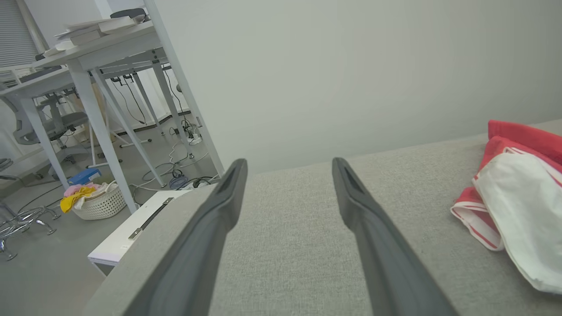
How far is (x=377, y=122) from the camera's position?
0.624m

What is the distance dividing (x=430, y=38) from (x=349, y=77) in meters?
0.208

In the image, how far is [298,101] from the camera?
61.2 cm

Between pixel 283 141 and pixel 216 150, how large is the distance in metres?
0.230

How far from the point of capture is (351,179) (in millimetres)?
90

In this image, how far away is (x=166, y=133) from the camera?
2.435 m

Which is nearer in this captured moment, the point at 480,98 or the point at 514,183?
the point at 514,183

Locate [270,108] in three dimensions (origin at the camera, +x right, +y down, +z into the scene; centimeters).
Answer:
(-2.8, -12.8, 62.9)

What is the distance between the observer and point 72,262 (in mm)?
907

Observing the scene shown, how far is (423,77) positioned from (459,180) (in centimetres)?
37.2

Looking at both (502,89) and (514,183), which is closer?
(514,183)

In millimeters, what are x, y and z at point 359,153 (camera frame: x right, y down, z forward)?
(252, 6, 675)

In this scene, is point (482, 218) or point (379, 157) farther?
point (379, 157)

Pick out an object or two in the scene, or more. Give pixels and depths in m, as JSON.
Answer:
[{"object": "floor basket", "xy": [99, 203], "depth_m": 1.075}]

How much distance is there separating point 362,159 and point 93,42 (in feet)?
2.896

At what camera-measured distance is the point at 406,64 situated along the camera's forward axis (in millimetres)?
541

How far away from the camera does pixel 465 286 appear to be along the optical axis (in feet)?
0.600

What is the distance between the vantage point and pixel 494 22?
0.477m
